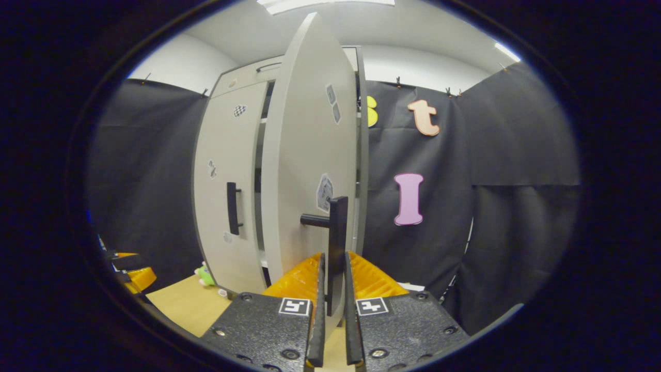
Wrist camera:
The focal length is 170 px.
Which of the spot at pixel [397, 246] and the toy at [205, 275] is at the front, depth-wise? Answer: That's the toy at [205, 275].
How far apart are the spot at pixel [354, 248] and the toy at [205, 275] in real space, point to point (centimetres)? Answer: Best guess: 79.8 cm.
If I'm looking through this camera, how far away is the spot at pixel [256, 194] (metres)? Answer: Roughly 0.397 m from the viewpoint.
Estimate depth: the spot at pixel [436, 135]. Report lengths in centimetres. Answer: Maybe 79.9 cm.
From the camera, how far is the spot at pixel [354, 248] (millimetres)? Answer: Around 348 mm.
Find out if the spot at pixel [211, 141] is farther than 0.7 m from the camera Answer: No
